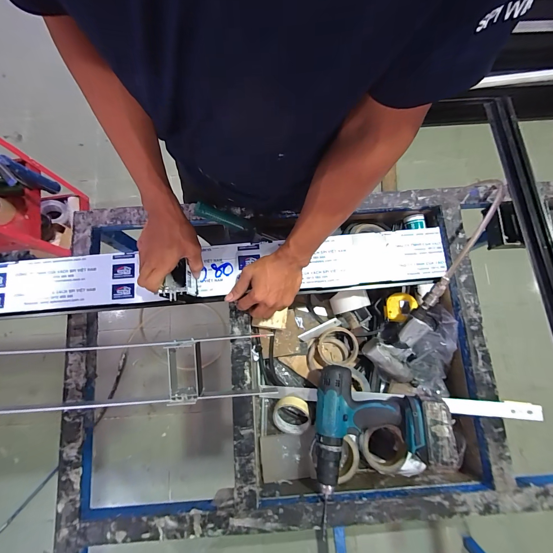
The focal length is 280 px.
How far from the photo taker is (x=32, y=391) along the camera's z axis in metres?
1.275

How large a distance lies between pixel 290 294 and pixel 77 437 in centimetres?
49.3

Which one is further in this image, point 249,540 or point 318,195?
point 249,540

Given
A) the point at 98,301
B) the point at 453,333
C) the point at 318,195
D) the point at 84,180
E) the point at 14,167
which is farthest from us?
the point at 84,180

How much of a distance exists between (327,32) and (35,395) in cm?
171.9

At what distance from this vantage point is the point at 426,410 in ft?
1.676

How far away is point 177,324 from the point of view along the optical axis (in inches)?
52.66

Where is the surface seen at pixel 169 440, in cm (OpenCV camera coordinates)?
(-47.5, 72.8, 124.2)

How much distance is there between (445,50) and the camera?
0.213m

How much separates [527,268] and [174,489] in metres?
1.971

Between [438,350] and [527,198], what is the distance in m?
0.387

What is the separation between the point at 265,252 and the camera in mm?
555

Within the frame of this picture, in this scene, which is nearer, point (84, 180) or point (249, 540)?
point (249, 540)

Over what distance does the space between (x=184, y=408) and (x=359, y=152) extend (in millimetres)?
1349

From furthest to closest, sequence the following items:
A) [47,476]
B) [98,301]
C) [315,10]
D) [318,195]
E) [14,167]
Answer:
[47,476] > [14,167] > [98,301] > [318,195] > [315,10]

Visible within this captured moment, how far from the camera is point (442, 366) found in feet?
2.067

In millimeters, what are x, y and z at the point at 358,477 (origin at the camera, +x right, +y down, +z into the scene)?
(179, 437, 609)

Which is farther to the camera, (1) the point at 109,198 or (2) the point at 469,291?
(1) the point at 109,198

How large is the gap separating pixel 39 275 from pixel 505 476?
99.0 centimetres

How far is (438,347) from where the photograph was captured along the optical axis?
0.608 meters

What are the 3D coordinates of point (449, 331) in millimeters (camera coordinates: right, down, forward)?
(376, 119, 607)

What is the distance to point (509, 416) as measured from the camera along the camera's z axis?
0.562 metres

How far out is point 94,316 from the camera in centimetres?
60.5
